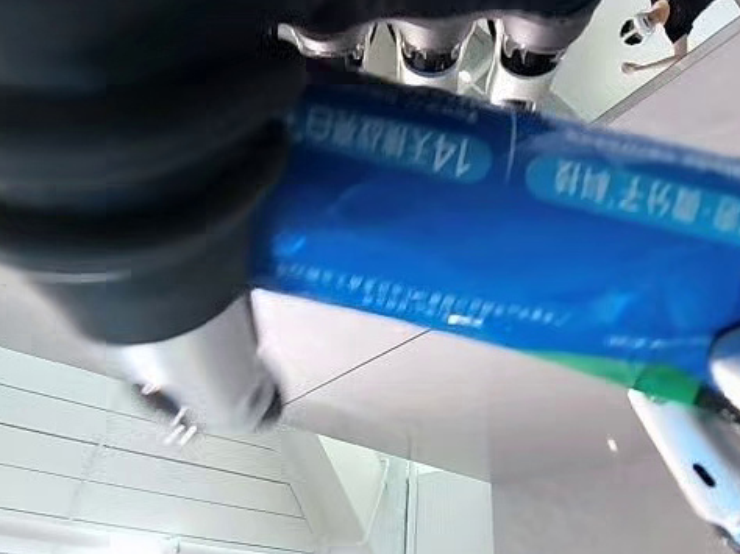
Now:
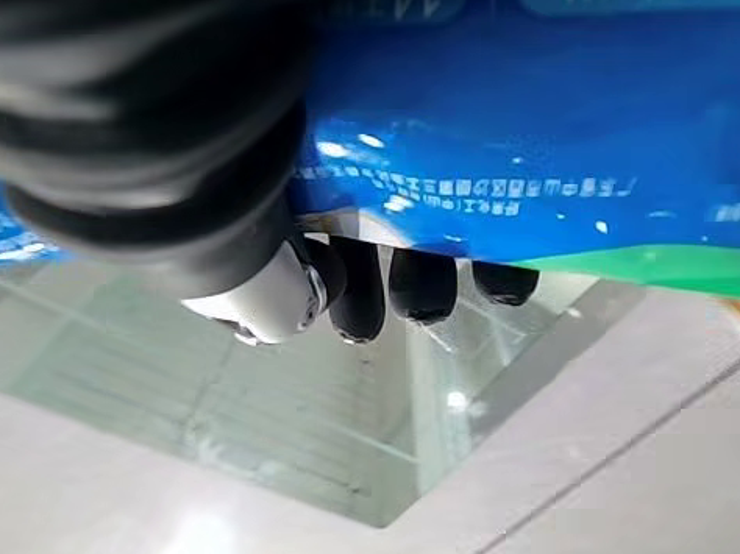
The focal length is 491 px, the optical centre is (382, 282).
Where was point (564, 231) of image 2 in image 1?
moved
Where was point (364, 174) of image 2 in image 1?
moved
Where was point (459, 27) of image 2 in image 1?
moved
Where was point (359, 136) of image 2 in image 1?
moved
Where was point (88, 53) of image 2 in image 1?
moved
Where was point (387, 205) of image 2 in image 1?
moved
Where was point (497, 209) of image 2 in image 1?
moved
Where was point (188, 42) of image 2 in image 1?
on the gripper
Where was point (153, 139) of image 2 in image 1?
on the gripper
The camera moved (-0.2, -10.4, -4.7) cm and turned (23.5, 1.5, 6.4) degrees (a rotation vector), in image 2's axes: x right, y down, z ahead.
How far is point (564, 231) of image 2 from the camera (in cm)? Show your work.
Same point in image 1: it moved, so can't triangulate
Depth ≈ 8.8 cm
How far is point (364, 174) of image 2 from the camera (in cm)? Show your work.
Same point in image 1: it moved, so can't triangulate
Depth ≈ 9.8 cm
